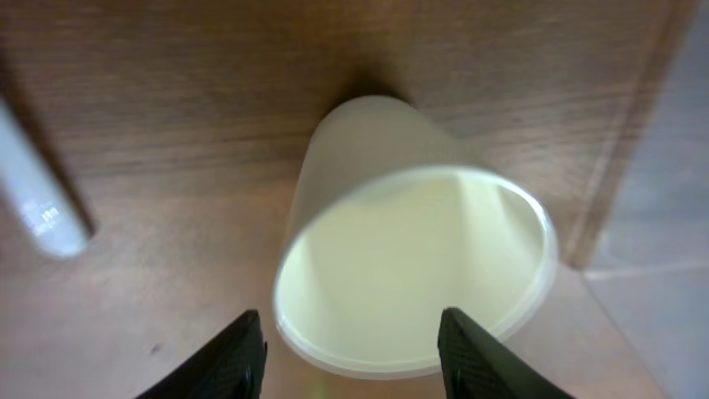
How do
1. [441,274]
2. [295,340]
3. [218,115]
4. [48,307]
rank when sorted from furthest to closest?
[48,307], [218,115], [441,274], [295,340]

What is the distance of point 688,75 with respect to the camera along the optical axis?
0.162 m

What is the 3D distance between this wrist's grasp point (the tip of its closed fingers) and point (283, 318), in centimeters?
2.3

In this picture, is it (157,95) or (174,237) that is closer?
(157,95)

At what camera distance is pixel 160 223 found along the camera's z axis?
181 mm

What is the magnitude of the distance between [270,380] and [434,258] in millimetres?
191

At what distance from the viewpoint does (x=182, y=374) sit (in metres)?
0.062

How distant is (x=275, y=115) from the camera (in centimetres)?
15.6

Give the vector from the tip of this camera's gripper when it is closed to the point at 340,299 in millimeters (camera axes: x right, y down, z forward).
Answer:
(-5, 2, 33)

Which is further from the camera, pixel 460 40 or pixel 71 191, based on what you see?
pixel 71 191

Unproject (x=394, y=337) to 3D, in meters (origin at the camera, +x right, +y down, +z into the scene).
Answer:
(0.013, 0.046, 0.122)

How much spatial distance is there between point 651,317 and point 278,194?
28.7 cm

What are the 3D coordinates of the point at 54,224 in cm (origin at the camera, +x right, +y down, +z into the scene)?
(-14.1, 1.1, 16.6)

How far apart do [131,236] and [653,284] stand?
0.327 meters

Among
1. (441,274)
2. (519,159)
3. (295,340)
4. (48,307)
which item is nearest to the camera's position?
(295,340)

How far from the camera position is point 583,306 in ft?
0.820

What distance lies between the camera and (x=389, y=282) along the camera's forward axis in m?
0.138

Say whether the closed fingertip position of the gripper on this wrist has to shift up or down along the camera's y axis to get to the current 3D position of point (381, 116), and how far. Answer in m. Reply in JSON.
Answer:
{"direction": "up", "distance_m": 0.063}

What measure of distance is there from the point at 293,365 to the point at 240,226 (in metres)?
0.126

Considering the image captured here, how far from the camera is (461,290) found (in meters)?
0.124

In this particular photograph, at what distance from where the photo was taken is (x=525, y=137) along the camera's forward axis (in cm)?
17.3

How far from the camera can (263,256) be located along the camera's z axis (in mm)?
199

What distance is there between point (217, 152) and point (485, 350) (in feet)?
0.453

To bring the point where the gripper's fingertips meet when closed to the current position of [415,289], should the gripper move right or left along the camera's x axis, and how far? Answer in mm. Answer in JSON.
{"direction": "right", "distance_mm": 23}

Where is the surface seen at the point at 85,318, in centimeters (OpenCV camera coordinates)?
(-16.2, 7.0, 21.3)

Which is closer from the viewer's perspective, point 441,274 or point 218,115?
point 441,274

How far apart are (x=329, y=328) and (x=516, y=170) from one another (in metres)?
0.125
